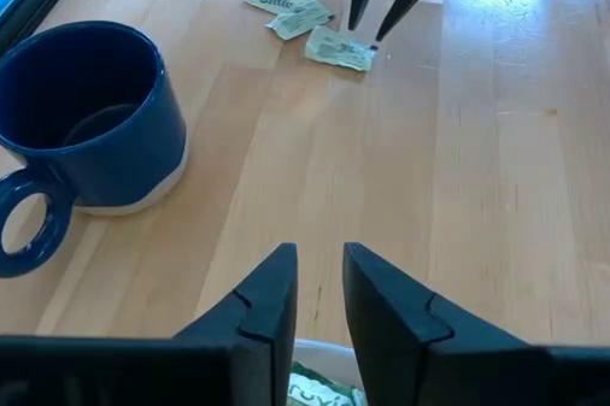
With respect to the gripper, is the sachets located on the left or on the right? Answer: Right
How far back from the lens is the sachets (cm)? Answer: 35.8 centimetres
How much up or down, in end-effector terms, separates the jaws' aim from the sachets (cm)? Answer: 5.7 centimetres up
